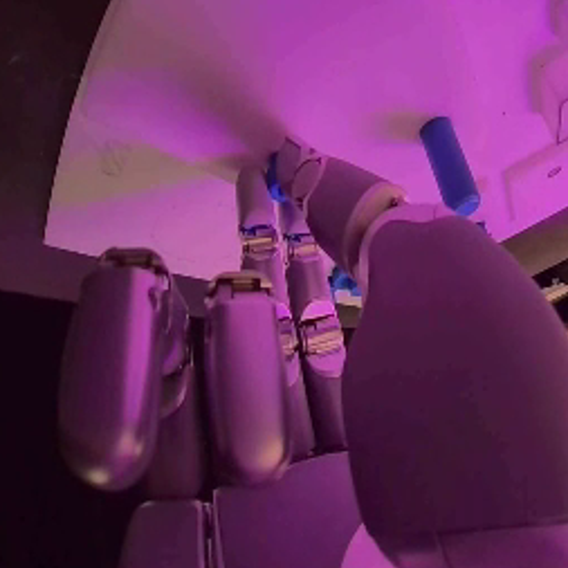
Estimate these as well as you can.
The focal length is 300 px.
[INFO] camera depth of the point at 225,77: 10.0 cm.
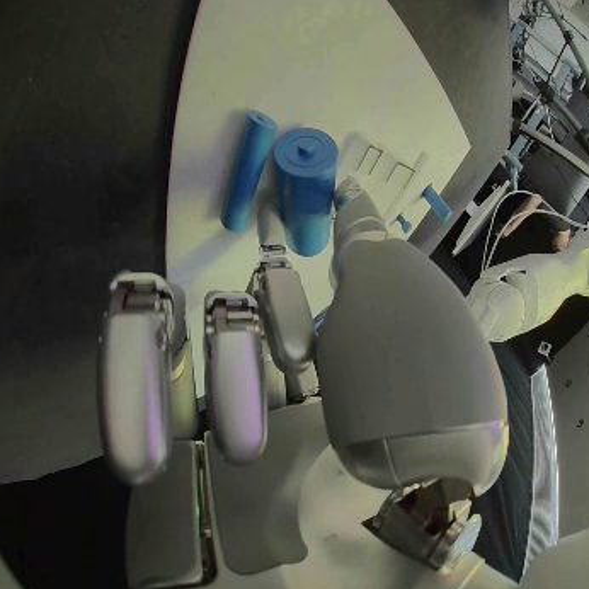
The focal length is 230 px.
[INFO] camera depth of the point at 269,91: 8.8 cm.
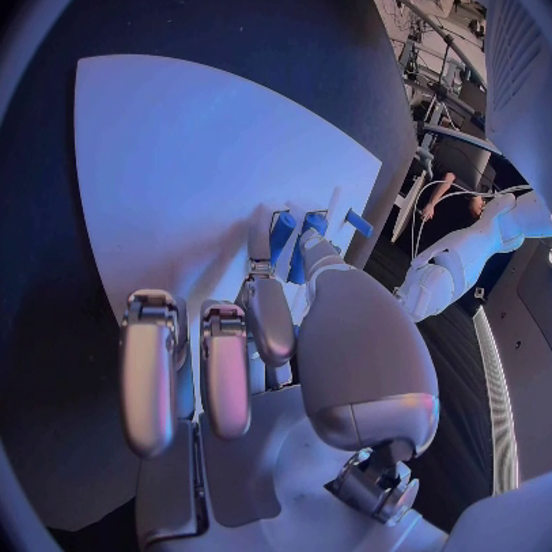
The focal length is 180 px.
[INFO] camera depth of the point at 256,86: 8.7 cm.
